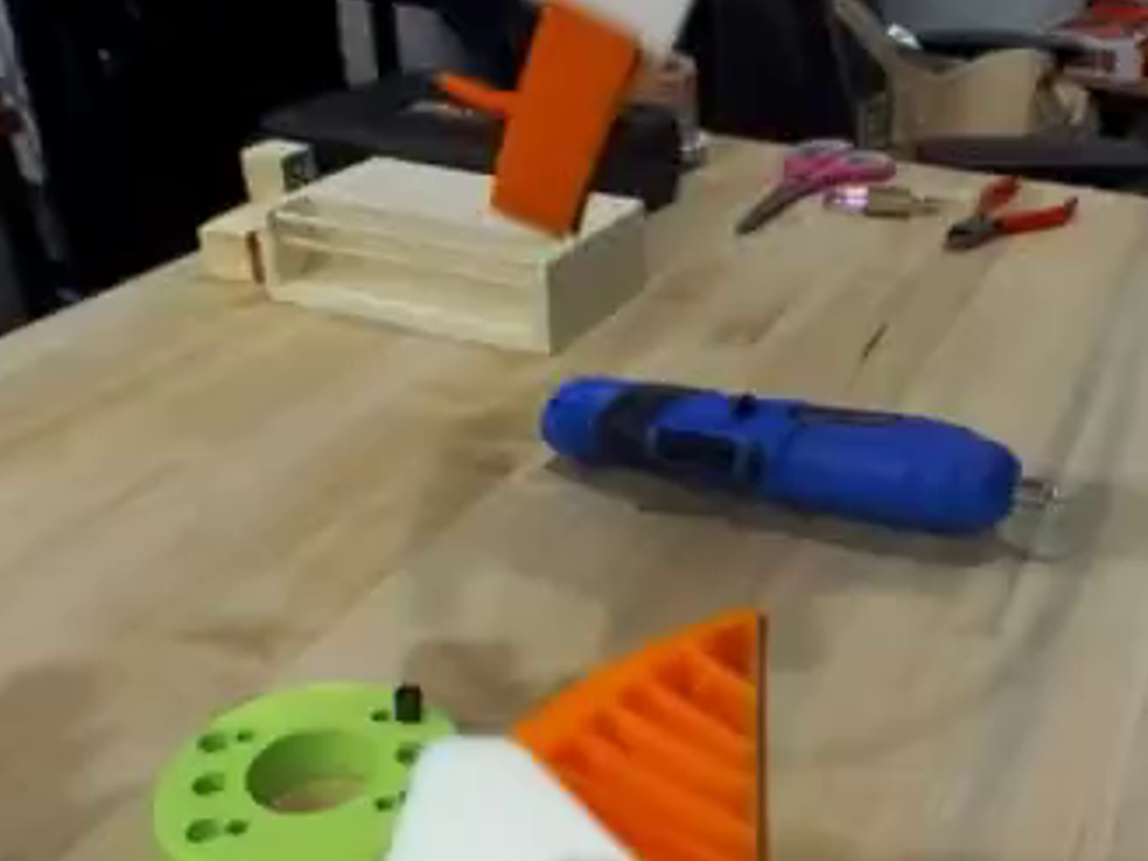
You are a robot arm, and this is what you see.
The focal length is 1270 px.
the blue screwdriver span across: 42 mm
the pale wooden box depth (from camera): 701 mm
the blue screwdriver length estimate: 225 mm
